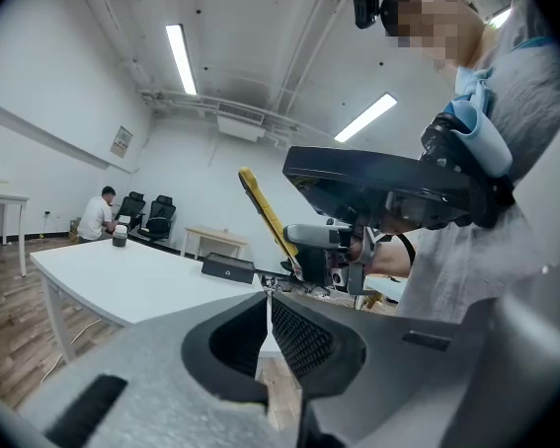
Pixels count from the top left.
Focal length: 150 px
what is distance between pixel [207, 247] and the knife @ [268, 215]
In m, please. ~3.21 metres
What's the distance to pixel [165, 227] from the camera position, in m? ~2.43 metres
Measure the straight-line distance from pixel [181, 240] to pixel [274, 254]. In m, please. ~2.09 metres
